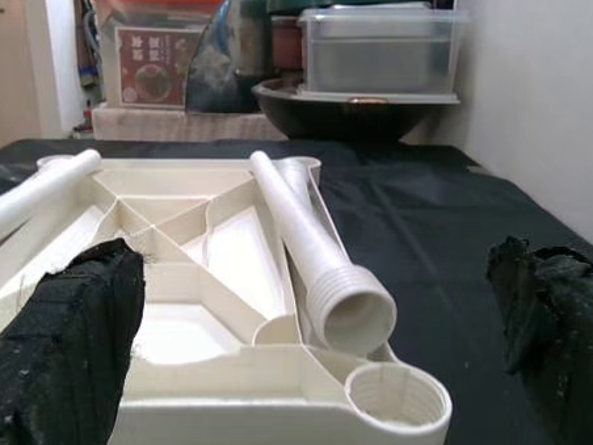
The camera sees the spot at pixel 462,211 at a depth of 69.0 cm.
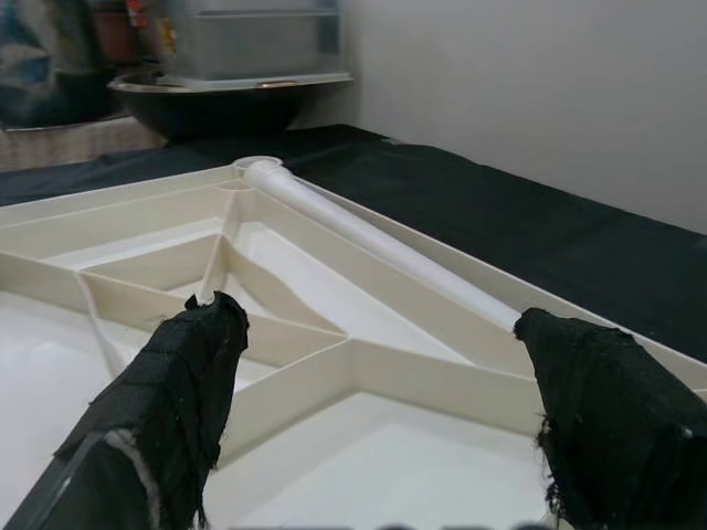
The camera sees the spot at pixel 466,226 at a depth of 46.1 cm.
